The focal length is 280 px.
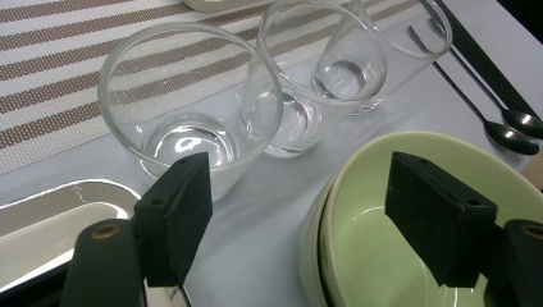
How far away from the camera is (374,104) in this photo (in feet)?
0.776

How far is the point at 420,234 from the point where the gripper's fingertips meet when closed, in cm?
4.9

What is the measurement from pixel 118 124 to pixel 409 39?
263mm

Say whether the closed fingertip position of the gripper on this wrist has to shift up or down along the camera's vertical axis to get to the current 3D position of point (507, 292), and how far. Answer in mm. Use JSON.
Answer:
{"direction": "down", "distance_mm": 23}

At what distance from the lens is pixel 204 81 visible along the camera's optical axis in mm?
216

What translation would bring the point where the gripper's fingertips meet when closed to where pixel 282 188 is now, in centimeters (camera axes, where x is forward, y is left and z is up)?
(8.7, 0.2, -1.8)

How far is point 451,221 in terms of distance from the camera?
71 millimetres

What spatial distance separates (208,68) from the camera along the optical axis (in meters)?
0.222

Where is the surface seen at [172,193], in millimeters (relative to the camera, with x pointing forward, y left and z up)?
(71, 26, -10)

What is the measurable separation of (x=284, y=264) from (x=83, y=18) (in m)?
0.231

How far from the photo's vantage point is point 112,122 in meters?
0.100

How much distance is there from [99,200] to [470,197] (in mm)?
170

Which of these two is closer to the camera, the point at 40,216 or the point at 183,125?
the point at 40,216

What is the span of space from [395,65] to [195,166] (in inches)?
6.15

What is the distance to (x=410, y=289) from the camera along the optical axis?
17.7 centimetres

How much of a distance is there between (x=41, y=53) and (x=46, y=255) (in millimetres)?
136

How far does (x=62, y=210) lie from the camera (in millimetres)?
148

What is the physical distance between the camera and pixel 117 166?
6.84 inches

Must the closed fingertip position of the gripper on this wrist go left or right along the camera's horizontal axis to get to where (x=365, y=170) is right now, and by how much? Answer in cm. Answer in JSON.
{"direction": "right", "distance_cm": 4.3}

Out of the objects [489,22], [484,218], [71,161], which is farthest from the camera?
[489,22]

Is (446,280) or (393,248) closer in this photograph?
(446,280)

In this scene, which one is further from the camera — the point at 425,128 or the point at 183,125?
the point at 425,128

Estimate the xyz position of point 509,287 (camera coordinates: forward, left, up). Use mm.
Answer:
(61, -52, -29)

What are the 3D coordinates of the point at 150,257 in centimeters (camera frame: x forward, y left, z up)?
(6.8, 3.0, -2.6)

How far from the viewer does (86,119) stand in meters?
0.179

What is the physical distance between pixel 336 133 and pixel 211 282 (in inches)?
5.79

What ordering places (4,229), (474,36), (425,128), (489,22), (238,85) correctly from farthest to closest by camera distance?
(489,22) > (474,36) > (425,128) > (238,85) > (4,229)
